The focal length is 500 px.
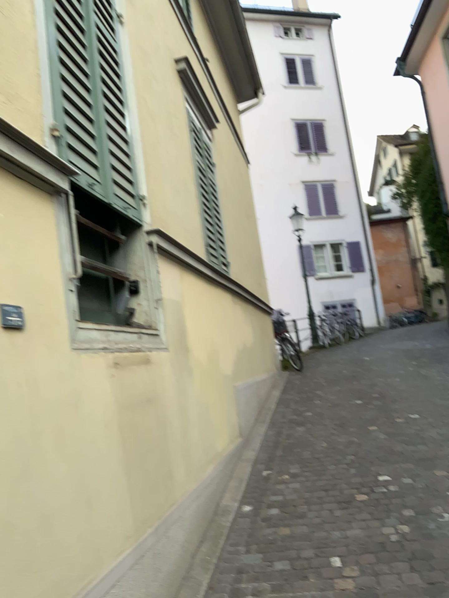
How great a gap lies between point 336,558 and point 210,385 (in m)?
1.69

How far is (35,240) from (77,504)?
99cm

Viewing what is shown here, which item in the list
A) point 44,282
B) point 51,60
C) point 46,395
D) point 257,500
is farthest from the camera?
point 257,500

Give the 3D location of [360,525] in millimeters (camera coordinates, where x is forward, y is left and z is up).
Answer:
(3064, -824, -1398)

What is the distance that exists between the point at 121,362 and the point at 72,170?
0.94 metres

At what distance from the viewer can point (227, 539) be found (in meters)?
3.14

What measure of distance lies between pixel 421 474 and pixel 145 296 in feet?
7.98

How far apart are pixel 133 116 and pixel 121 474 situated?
2259mm

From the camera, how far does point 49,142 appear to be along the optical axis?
2109mm

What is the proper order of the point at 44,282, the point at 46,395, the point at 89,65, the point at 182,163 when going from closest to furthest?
1. the point at 46,395
2. the point at 44,282
3. the point at 89,65
4. the point at 182,163

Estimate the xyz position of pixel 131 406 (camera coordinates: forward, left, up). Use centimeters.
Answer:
(245, 46, -53)

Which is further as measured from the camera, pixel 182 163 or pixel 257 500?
pixel 182 163

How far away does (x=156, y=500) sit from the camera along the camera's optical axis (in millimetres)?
2549

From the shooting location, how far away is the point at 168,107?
4312mm

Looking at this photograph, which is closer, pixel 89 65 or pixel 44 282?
pixel 44 282

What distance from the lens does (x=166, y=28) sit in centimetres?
471

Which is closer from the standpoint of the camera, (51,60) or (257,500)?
(51,60)

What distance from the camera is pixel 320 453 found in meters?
4.41

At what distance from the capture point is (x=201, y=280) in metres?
4.44

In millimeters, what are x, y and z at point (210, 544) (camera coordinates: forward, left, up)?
(3080, 92, -1520)

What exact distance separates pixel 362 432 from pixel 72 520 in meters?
3.60

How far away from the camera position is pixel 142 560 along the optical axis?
7.21 ft

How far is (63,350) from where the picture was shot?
194 cm
